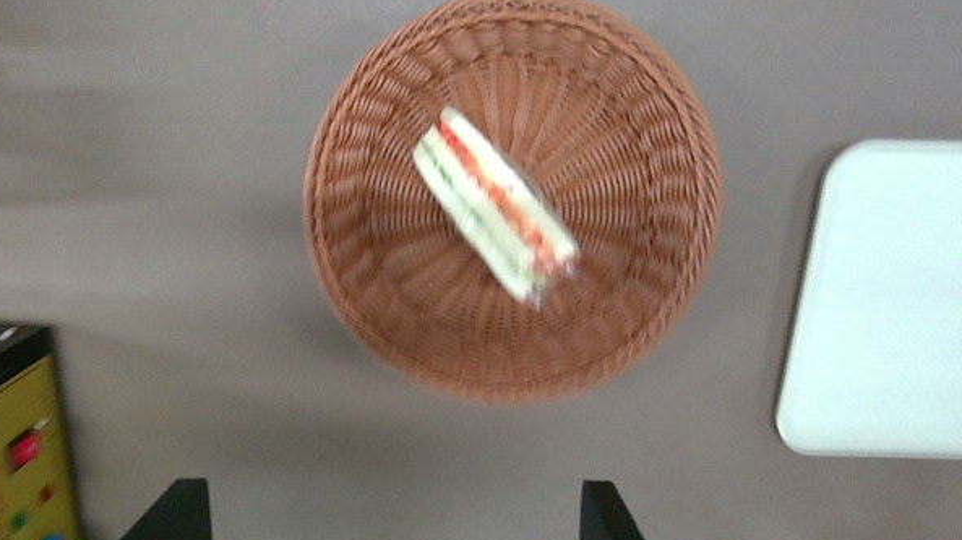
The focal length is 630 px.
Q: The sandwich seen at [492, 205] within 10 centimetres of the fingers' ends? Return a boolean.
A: False
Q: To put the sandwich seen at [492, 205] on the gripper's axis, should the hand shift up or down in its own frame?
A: Up
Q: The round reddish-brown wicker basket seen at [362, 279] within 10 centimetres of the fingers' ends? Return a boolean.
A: False
